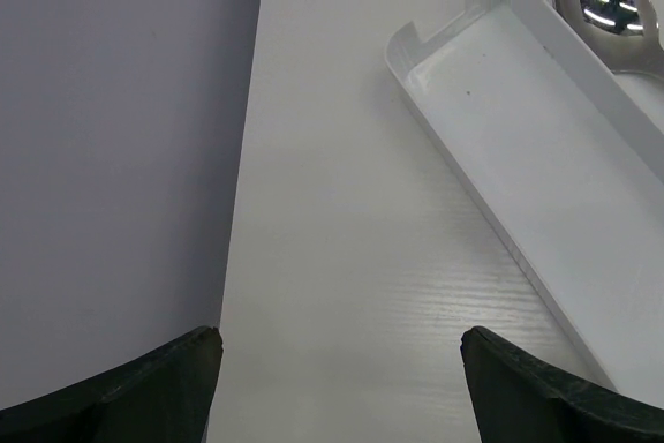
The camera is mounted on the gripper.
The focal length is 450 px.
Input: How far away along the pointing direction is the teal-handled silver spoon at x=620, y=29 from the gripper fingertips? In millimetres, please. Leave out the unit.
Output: 155
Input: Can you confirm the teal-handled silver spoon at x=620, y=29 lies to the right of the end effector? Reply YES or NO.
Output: YES
